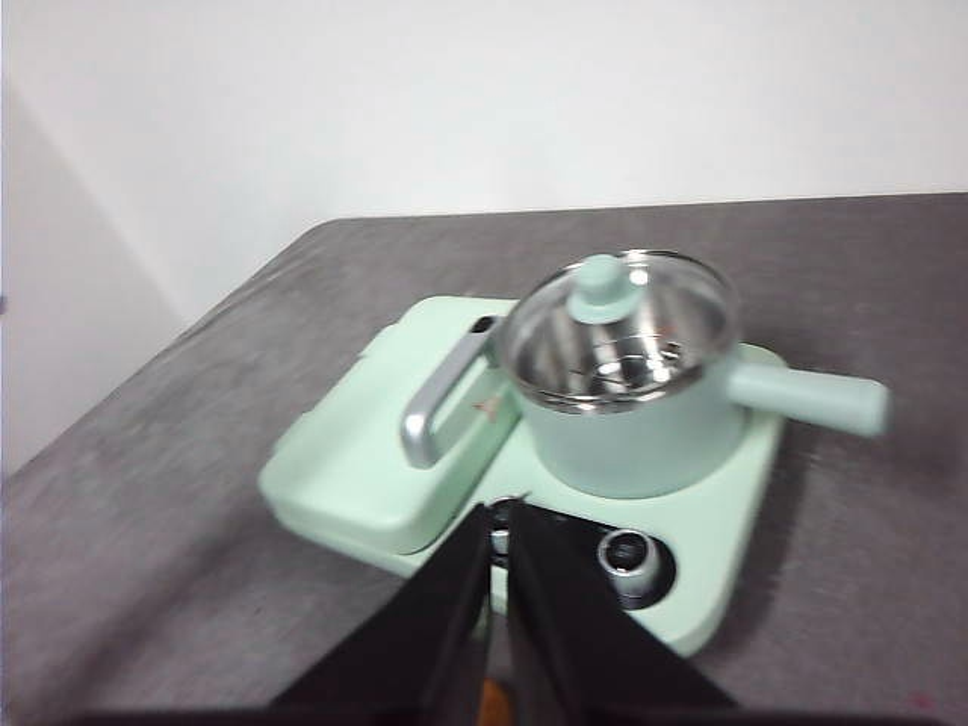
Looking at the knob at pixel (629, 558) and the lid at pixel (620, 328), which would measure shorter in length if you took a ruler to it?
knob
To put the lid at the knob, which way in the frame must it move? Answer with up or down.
down
